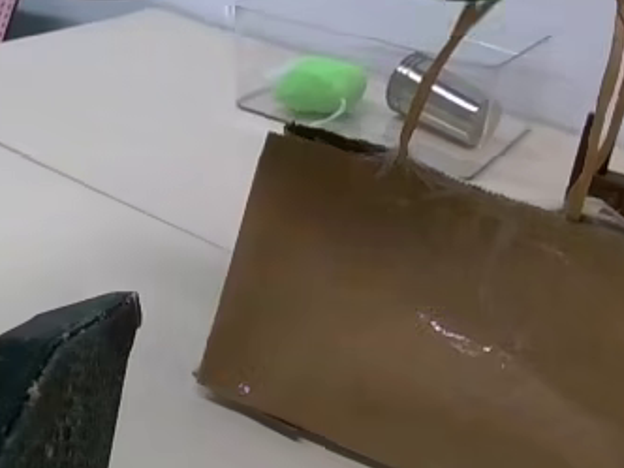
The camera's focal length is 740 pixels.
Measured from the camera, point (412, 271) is 302 millimetres away.
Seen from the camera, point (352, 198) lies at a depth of 310 millimetres.
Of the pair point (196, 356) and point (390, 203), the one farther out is point (196, 356).
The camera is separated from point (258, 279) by 326 millimetres.
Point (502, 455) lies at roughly 291 millimetres from the camera.
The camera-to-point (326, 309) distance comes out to 316 millimetres.
